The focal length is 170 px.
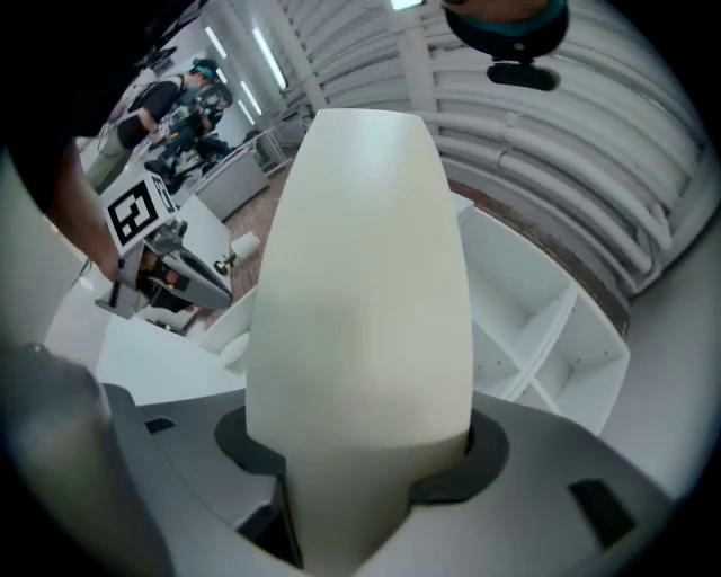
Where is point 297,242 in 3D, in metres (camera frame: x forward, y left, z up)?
(0.064, 0.025, 0.018)

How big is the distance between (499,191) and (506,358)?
1212 millimetres

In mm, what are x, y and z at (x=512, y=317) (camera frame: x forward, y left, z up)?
(515, -570, -109)

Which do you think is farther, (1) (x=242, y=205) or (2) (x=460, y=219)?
(1) (x=242, y=205)

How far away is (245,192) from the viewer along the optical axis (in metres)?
1.778

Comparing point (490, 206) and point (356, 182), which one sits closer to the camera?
point (356, 182)

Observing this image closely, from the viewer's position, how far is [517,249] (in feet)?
1.411

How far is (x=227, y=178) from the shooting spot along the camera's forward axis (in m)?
1.533

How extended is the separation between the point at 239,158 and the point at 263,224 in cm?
110.6

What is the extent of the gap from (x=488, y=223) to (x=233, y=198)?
260.0cm

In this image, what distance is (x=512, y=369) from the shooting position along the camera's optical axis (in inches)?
11.10

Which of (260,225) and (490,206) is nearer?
(490,206)

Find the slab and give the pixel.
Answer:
(362, 282)

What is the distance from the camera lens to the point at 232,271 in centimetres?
116.9

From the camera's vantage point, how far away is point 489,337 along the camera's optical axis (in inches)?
12.32

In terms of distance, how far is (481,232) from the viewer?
52.6cm

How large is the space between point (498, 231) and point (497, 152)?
72.7 centimetres

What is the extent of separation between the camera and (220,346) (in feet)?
2.132
